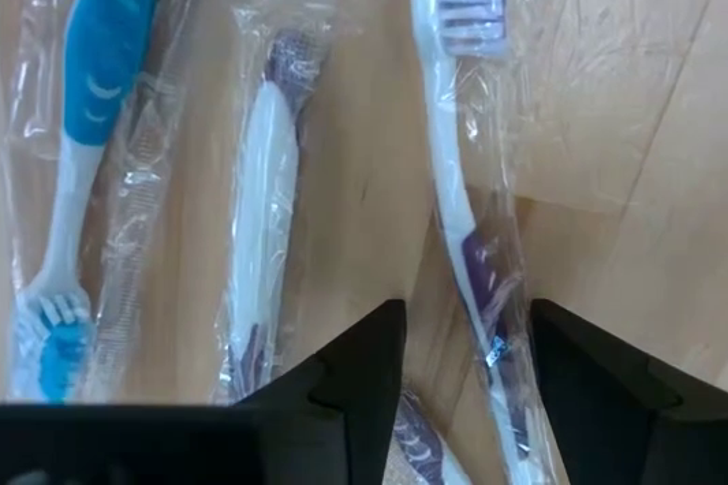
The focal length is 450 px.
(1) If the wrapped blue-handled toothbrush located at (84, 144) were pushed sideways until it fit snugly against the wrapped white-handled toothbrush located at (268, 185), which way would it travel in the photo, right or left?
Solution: right
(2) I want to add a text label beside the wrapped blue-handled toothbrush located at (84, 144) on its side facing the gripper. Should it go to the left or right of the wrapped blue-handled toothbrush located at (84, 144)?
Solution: right
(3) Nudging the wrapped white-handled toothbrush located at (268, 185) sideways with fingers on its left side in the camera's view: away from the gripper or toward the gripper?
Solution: toward the gripper
